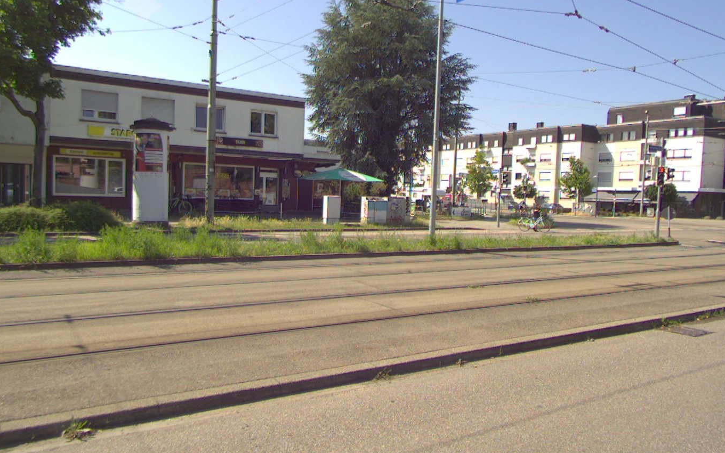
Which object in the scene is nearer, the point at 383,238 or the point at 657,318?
the point at 657,318

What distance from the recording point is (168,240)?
36.5 ft

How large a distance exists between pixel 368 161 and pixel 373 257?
29616 millimetres

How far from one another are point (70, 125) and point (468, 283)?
22293mm

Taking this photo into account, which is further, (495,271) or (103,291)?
(495,271)

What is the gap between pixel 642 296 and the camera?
9.17 m

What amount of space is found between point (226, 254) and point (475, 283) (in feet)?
16.8

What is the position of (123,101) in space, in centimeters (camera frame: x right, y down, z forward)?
(-1209, -608, 2541)

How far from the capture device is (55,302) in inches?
250

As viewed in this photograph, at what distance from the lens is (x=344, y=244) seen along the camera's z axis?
13.2 m

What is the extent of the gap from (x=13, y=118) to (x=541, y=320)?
24.7 meters

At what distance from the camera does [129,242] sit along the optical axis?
1015 centimetres

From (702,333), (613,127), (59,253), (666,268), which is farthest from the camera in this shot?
(613,127)

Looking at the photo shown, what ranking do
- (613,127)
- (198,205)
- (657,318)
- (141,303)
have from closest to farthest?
(141,303) < (657,318) < (198,205) < (613,127)

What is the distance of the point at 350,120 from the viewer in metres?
41.3

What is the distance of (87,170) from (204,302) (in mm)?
29252

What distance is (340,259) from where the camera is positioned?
39.0 feet

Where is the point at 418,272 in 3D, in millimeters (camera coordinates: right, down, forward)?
(1078, 870, 10529)

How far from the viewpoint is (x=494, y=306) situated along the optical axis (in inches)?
304

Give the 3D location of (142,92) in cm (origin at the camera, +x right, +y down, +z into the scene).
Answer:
(-1142, -663, 2600)

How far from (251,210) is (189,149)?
20.2ft

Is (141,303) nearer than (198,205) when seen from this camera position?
Yes

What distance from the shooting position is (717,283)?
10.9m
